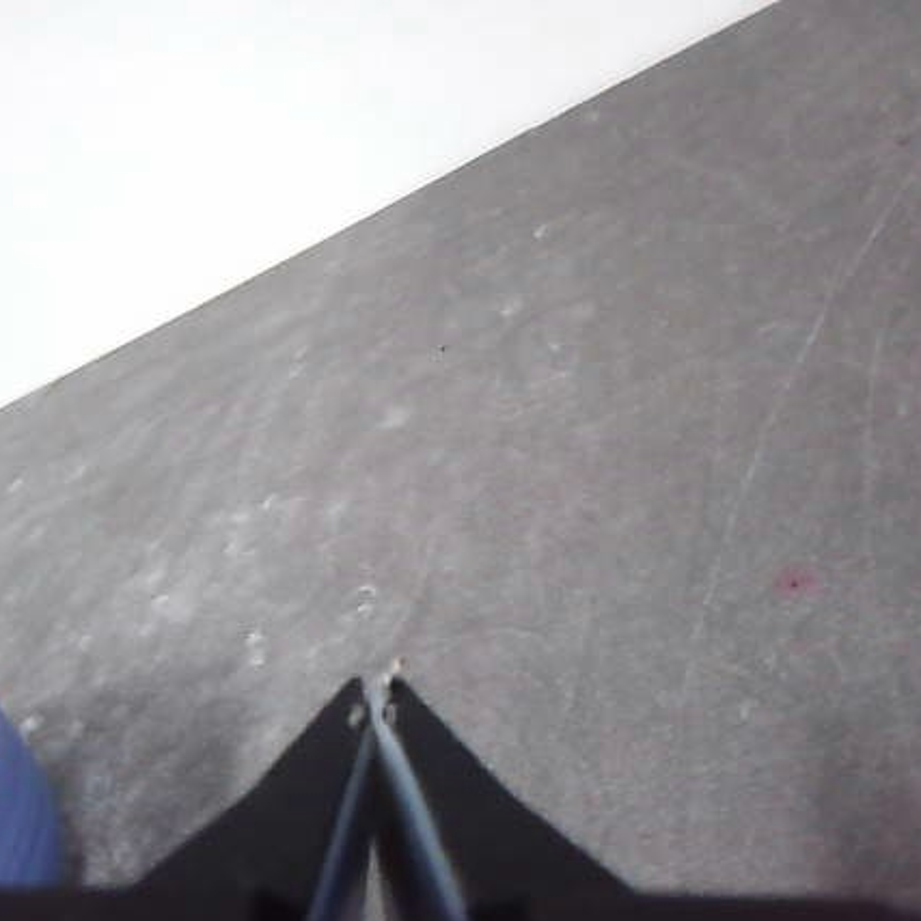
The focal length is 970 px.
Question: If the blue bowl at pixel [5, 835] were knocked straight sideways toward the closer of the photo's left and right edges, which edge would it head for, left or right?
Answer: Left.

Question: If the blue bowl at pixel [5, 835] slid sideways at a constant speed, which way, left or right, would get it out of the photo sooner?
Answer: Left.

